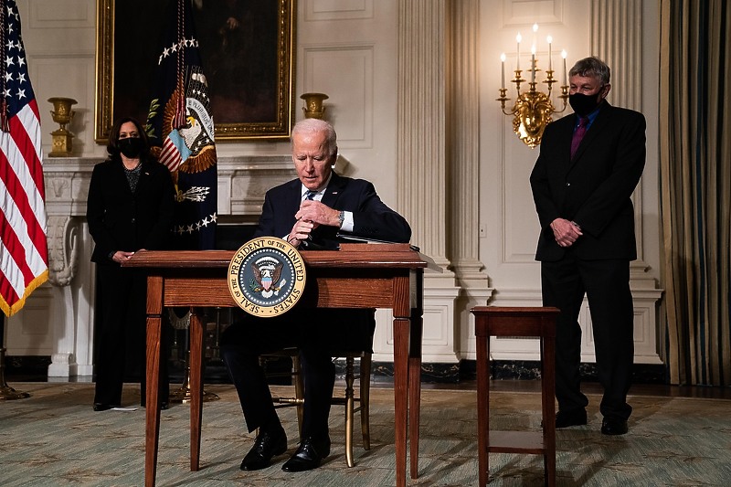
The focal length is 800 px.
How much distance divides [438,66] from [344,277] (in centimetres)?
428

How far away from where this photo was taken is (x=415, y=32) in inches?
259

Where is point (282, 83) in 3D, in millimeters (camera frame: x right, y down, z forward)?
(-694, -1342, 6746)

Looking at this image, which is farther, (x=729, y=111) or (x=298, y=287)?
(x=729, y=111)

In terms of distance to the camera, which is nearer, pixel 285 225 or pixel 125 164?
pixel 285 225

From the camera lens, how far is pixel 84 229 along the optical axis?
22.3 feet

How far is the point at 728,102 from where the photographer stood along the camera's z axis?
6.15 m

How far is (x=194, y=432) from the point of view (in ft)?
9.70

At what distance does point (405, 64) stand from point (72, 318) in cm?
347

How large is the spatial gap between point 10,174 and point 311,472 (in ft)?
9.78

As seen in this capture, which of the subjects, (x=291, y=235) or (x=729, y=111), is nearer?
(x=291, y=235)

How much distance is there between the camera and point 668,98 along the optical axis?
622 cm

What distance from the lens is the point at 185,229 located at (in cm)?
525

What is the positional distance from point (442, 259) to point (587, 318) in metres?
1.24

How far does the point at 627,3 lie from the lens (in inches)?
253

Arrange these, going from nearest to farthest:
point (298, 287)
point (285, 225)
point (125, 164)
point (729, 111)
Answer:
point (298, 287) < point (285, 225) < point (125, 164) < point (729, 111)

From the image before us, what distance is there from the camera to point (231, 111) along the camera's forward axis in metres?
6.80

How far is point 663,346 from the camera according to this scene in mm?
6266

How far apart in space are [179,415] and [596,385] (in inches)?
126

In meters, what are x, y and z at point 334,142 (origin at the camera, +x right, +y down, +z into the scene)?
(-0.12, -0.40, 3.17)

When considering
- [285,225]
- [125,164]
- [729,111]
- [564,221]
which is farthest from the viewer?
[729,111]

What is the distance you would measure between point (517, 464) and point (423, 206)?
357cm

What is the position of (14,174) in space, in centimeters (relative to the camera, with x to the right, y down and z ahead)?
(-211, -42, 482)
